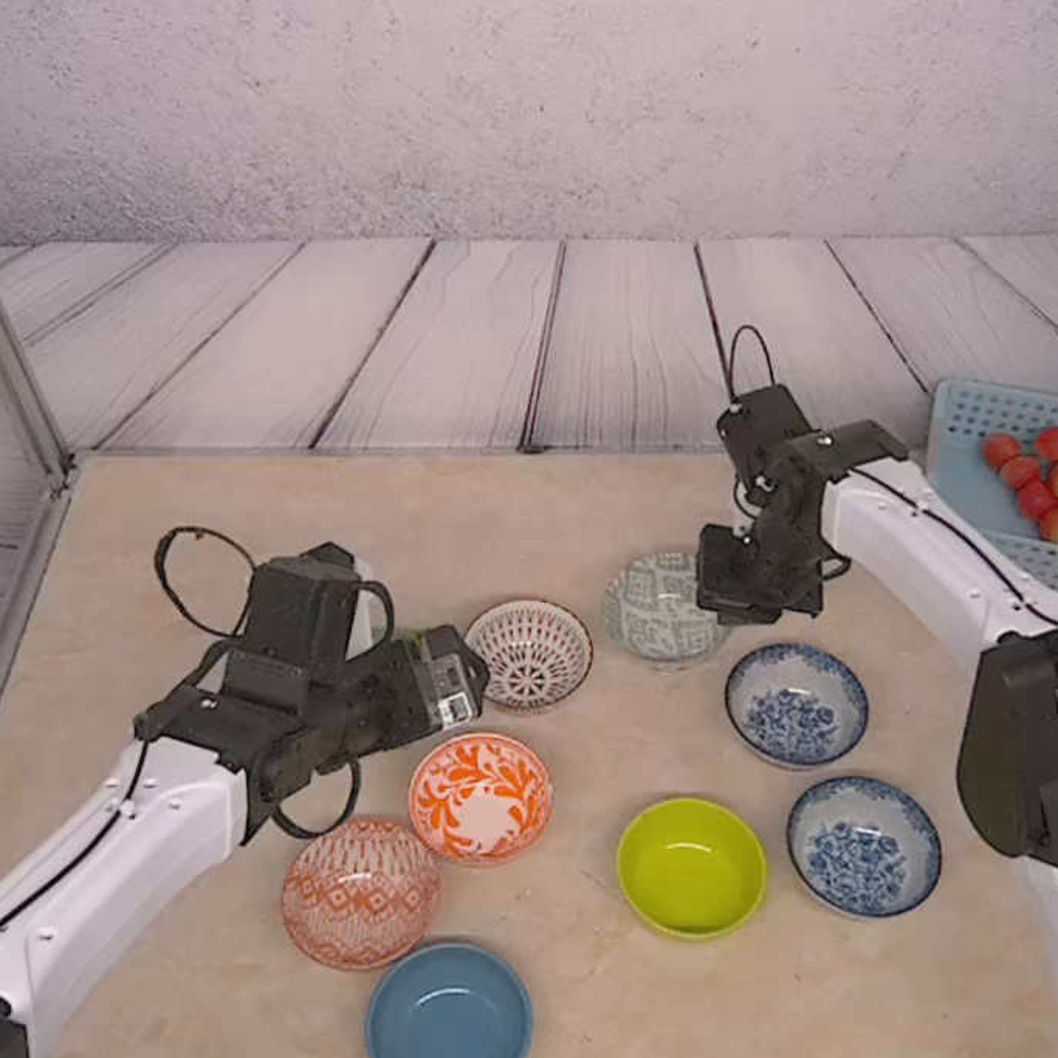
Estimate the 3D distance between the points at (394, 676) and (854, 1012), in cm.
42.8
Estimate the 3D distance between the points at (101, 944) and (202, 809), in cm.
8.0
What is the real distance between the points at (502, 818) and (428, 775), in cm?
7.1
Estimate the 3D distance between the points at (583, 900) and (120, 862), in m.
0.48
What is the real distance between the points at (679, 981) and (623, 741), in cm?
20.4
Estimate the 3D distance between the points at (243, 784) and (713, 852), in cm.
44.8
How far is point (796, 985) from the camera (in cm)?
87.9
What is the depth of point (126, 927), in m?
0.52
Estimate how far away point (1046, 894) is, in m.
0.64
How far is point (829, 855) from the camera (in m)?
0.93
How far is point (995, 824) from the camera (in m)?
0.65
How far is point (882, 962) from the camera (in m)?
0.89
